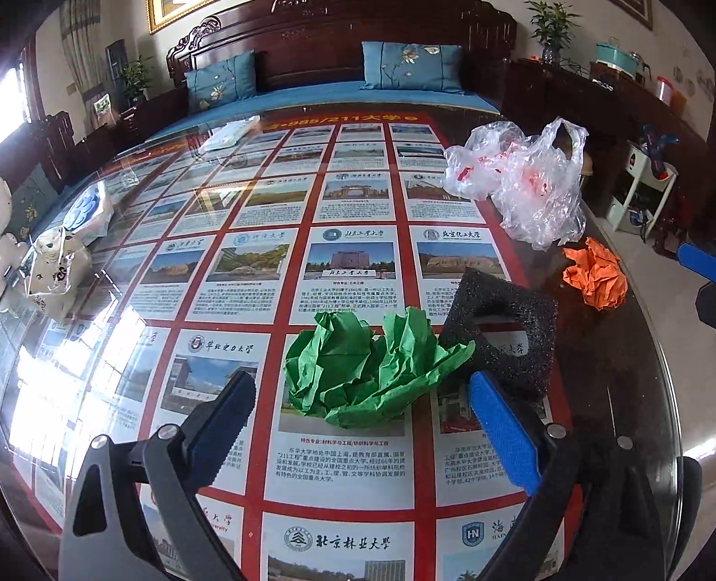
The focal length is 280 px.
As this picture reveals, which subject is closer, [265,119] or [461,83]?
[265,119]

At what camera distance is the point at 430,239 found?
8.51 inches

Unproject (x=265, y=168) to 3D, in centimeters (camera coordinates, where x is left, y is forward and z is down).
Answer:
(11.8, 32.4, -15.7)

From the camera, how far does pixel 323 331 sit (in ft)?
0.421

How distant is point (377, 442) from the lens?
0.122m

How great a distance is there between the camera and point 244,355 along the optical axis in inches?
6.14

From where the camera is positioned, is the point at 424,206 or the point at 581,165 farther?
the point at 424,206

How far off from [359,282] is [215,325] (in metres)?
0.103

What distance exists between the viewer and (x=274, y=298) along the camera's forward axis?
0.183 metres

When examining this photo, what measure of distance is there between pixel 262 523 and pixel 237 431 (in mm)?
59

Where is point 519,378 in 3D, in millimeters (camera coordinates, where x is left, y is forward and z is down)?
(-79, 117, 43)

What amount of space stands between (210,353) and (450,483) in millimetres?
155

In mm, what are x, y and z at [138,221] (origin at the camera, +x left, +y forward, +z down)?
(290, 279, -92)

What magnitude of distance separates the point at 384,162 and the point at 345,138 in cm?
11.1

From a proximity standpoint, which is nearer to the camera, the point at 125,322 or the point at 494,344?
the point at 494,344

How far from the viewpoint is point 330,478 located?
111 mm

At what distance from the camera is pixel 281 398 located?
0.455 feet

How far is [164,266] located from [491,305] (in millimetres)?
264

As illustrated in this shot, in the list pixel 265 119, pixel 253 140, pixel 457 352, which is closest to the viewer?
pixel 457 352

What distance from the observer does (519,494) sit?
9.5cm

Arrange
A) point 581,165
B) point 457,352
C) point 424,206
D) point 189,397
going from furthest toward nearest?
point 424,206
point 581,165
point 189,397
point 457,352

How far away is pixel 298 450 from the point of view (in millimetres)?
120

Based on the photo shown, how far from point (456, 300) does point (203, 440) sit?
5.41 inches
